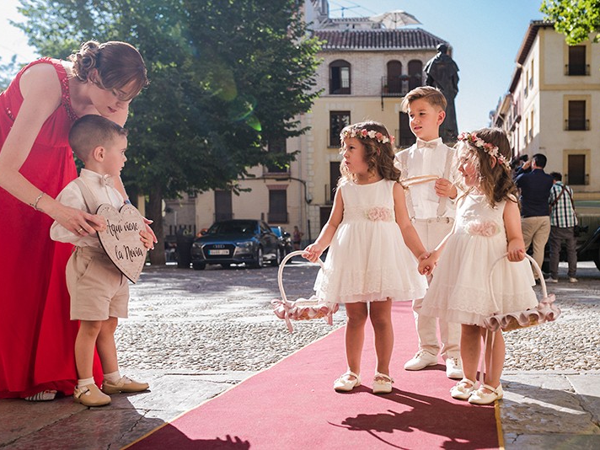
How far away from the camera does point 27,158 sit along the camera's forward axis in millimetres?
3682

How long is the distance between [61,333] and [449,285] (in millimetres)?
2173

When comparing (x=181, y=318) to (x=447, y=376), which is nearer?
(x=447, y=376)

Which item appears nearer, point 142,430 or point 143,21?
point 142,430

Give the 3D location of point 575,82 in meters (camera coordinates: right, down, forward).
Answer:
(15.37, -7.96, 36.68)

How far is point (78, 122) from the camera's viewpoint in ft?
11.9

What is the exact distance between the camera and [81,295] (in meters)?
3.55

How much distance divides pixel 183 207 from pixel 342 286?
39.4 meters

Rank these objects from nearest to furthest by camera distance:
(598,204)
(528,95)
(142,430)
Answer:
(142,430), (598,204), (528,95)

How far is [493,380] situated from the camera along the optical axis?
3516 mm

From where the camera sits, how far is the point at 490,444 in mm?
2823

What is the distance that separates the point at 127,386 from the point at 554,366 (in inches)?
108

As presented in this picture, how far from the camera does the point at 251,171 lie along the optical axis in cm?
4154

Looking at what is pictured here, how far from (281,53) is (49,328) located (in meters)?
17.9

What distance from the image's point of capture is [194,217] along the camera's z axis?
4222 cm

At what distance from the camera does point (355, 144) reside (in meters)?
3.97

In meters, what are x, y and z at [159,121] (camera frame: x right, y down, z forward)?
(-3.86, -2.84, 18.37)

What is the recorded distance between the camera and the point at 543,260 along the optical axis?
11.4 m

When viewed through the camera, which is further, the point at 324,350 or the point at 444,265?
the point at 324,350

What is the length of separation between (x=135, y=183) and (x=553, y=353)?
1601 centimetres

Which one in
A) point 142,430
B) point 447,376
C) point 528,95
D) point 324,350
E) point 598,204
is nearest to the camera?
point 142,430

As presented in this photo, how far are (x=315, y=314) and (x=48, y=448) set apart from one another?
1.55 meters

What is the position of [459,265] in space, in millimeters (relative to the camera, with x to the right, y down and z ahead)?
(868, 222, 3591)
